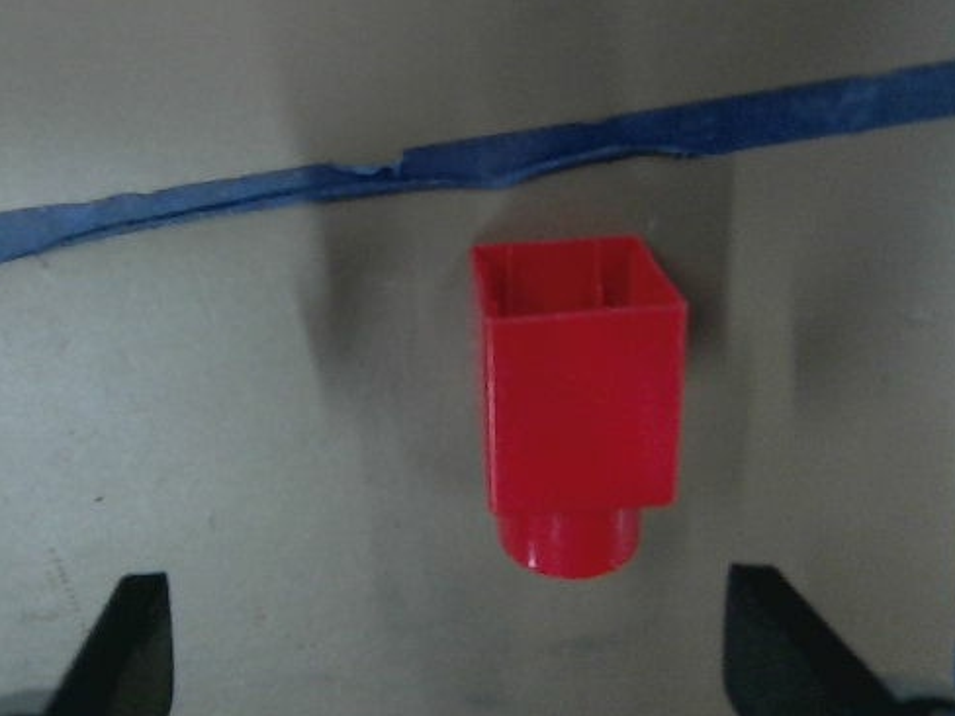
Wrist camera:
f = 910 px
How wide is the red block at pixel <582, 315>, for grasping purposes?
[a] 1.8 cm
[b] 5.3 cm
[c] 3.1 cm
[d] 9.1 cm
c
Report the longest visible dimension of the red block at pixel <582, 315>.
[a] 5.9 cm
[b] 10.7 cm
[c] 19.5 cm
a
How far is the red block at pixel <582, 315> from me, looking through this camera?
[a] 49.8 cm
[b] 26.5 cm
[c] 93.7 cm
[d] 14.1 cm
d
